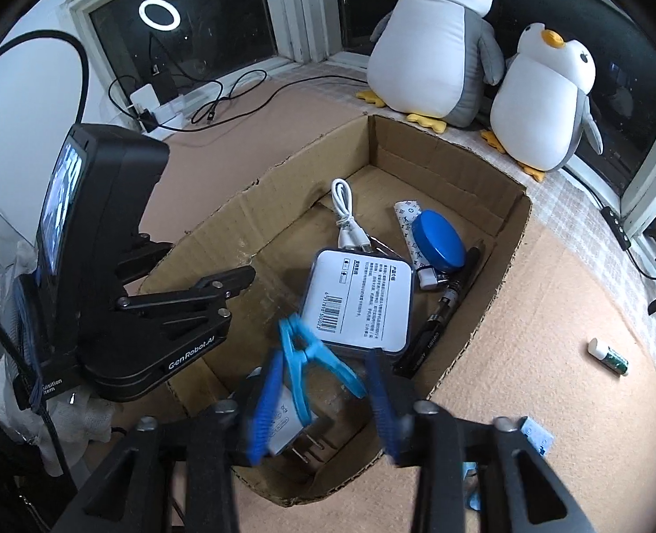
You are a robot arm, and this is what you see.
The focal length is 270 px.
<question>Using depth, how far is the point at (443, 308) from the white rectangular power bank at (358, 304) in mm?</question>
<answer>Around 62 millimeters, point to point.</answer>
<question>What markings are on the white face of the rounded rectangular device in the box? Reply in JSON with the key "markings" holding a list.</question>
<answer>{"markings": ["printed text", "barcode"]}</answer>
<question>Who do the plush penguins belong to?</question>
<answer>The photo can't tell us who owns them.</answer>
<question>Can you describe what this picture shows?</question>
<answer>A robot gripper hovers over an open cardboard box holding small items such as a white cable and a blue clip, with two plush penguins sitting by a dark window behind it.</answer>
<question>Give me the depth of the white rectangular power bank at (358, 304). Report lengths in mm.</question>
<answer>I'd estimate 165 millimeters.</answer>
